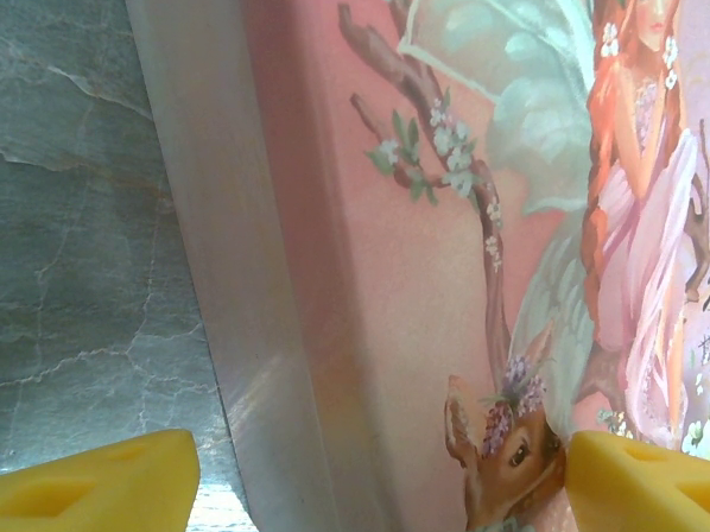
can u tell if the pink picture-printed tin box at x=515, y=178 is left or right of gripper Right.
Quick one: in the hand's frame, is the pink picture-printed tin box up or down from the tool line, and how far? [cm] 6 centimeters up.
distance from camera to the pink picture-printed tin box? [cm] 7 centimeters.
